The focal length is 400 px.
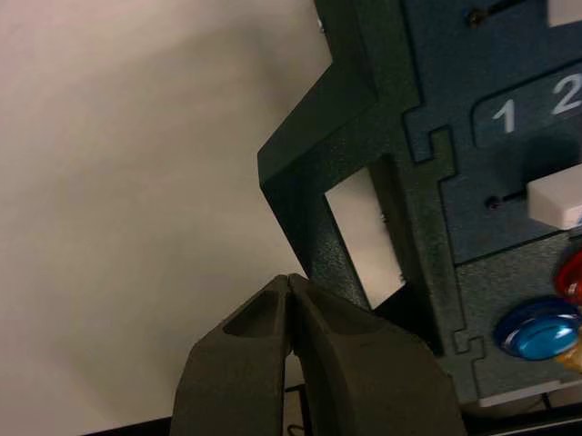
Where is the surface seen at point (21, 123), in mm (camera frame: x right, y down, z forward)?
(-116, -41, 161)

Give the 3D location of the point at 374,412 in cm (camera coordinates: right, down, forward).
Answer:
(1.4, 3.4, 7.0)

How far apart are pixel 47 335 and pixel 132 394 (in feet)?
0.301

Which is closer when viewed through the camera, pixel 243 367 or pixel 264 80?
pixel 243 367

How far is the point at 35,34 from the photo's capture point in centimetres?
14.2

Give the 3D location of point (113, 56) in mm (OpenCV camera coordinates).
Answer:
(-70, -63, 149)

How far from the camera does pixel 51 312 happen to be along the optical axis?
0.766 ft

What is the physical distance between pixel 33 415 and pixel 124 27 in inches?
12.96

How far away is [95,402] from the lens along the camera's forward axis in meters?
0.308

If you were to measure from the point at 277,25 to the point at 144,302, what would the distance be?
0.175m

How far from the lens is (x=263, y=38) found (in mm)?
152

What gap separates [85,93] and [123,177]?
0.135 feet

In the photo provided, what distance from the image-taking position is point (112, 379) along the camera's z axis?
0.287 metres

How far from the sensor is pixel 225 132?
17.4cm

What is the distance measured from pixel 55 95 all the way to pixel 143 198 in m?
0.058

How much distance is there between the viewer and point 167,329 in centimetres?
25.5

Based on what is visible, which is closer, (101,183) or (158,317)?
(101,183)

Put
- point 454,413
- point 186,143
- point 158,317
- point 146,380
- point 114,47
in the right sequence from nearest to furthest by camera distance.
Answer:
point 454,413 < point 114,47 < point 186,143 < point 158,317 < point 146,380

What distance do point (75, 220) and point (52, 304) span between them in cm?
7.2

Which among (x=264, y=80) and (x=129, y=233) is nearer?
(x=264, y=80)

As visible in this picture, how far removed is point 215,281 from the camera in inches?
9.09

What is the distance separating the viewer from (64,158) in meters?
0.172

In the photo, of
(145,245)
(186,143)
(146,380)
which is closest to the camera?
(186,143)
